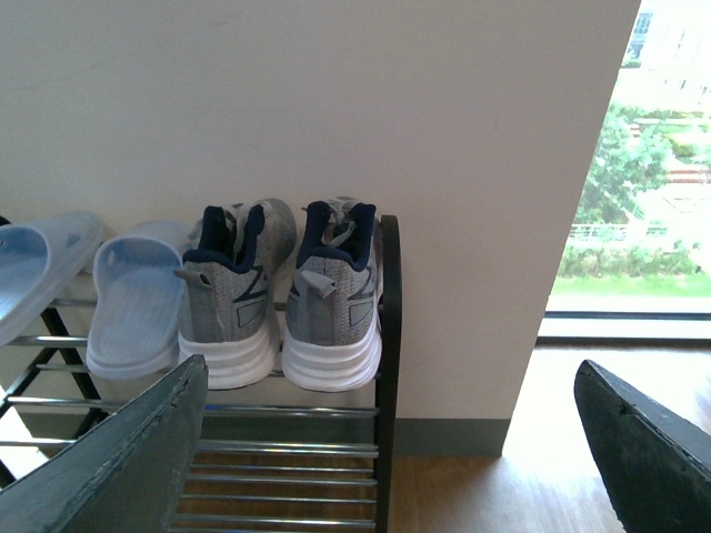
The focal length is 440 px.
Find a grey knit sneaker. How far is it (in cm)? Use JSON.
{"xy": [228, 324], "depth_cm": 35.8}
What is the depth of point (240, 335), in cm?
36.7
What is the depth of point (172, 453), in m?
0.08
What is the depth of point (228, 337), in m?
0.36
